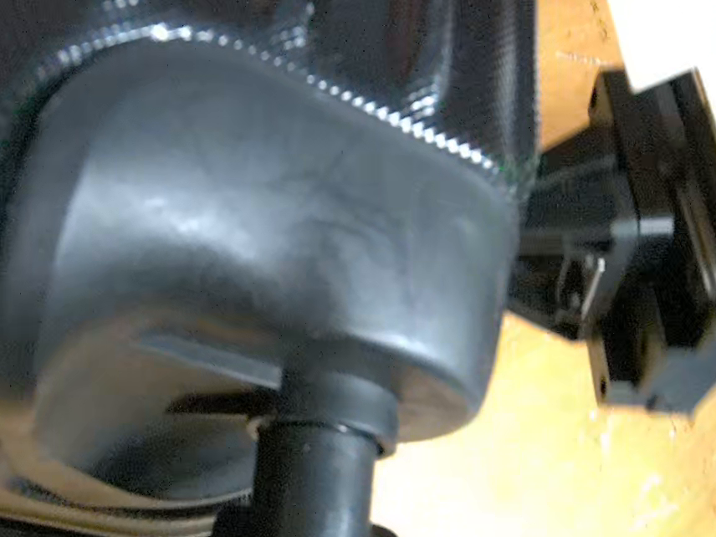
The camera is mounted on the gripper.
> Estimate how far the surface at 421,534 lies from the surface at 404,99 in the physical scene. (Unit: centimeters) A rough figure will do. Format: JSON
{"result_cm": 29}
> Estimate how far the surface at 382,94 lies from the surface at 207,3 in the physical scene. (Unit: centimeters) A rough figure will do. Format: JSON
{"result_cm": 2}
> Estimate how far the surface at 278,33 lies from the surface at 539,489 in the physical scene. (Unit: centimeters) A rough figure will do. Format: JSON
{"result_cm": 36}
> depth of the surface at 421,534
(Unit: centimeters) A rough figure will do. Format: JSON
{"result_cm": 31}
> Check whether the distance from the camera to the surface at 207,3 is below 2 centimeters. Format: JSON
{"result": false}
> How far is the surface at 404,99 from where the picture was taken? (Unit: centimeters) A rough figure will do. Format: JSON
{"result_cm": 6}
